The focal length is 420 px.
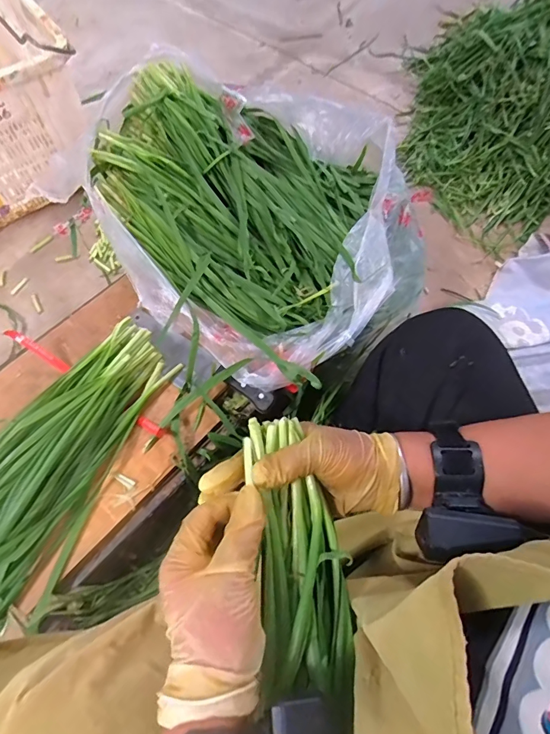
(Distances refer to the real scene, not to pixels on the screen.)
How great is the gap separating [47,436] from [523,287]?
112.1 centimetres

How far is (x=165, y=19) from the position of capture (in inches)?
62.20

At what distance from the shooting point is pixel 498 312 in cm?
103.1

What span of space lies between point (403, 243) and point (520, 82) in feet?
3.24

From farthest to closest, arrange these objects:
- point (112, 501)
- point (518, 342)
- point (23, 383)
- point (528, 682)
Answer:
point (518, 342) > point (23, 383) > point (112, 501) > point (528, 682)

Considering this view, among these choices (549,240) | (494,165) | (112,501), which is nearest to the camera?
(112,501)

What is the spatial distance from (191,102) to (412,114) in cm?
106.6

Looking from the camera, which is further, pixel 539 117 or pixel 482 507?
pixel 539 117

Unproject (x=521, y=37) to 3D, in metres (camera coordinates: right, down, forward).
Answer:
(0.858, -1.145, 1.454)

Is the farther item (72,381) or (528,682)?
(72,381)

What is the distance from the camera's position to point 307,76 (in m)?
1.49

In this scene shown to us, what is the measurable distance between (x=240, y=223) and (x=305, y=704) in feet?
1.98

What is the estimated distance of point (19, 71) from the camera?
0.87 meters

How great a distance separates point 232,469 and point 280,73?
1.70 metres

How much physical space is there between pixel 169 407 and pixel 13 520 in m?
0.23

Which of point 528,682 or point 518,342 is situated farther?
point 518,342

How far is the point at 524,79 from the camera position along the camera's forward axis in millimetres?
1275

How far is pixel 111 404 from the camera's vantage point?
0.58m

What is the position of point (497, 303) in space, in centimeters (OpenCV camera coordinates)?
(56.0, -16.0, 105.2)

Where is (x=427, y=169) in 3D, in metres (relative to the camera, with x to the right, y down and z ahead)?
(0.462, -0.601, 1.271)

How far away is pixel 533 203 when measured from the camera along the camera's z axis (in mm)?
1196

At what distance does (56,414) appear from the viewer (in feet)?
1.78

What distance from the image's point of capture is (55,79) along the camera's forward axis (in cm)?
92.1
